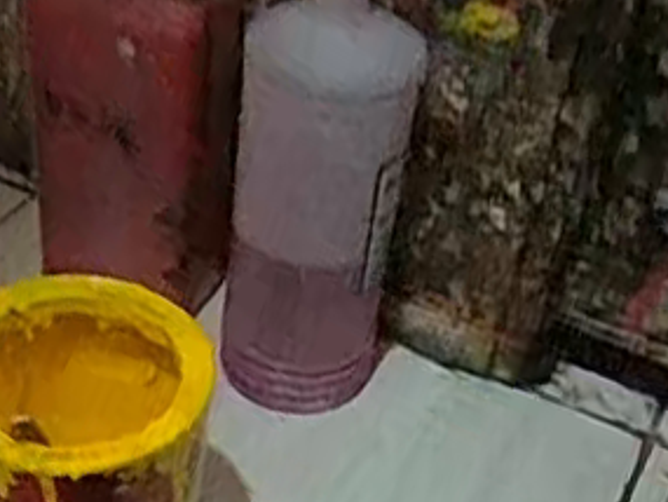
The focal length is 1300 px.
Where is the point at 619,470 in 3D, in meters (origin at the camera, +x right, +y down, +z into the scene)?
(0.149, 0.114, 0.685)

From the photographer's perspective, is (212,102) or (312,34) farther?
(212,102)

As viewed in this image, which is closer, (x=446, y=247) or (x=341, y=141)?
(x=341, y=141)

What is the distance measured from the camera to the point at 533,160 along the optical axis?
62.7 cm

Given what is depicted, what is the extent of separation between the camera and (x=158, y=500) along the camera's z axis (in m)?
0.495

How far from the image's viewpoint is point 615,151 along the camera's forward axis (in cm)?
62.6

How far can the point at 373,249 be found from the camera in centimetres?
62.7

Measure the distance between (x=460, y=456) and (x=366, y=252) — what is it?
0.419ft

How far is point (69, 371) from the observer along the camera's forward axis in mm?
565

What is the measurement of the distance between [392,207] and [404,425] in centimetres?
12.9

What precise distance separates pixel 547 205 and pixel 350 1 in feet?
0.476

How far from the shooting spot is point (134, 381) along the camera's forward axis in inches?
22.37

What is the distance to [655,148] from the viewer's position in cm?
62.2

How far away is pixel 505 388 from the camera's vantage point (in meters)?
0.714

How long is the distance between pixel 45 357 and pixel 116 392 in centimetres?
3.5

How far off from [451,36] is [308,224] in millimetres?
107

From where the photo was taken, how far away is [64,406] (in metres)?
0.566

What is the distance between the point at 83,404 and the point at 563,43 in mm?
265

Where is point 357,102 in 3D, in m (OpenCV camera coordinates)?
(0.010, -0.066, 0.593)

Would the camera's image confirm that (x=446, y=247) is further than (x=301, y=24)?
Yes

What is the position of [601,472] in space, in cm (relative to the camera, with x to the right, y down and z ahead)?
(13.9, 11.6, 68.5)
